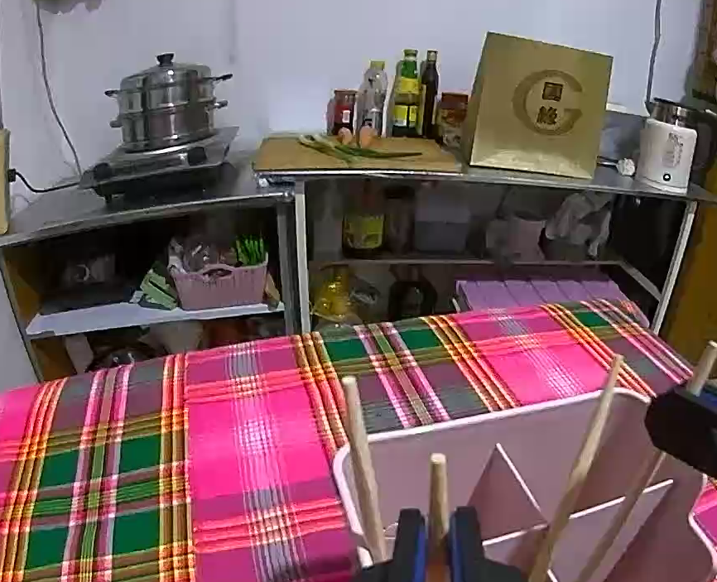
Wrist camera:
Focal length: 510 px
The real-world distance between the spot at pixel (59, 439) and the spot at pixel (291, 4) is approximately 1280 mm.
Between the spot at pixel (1, 381) and the spot at pixel (546, 78), the distance is 1401 mm.
The estimated distance from the spot at pixel (531, 210) to the spot at pixel (684, 568) is 1433 mm.
Comparing the spot at pixel (59, 439) with the spot at pixel (249, 280), the object at greater depth is the spot at pixel (249, 280).
Relative to the spot at pixel (684, 568), the spot at pixel (546, 78) is further back by 811 mm.
The distance between the lens and the spot at pixel (531, 210) is 1497 mm.
The spot at pixel (1, 381) is at a depth of 993 mm.
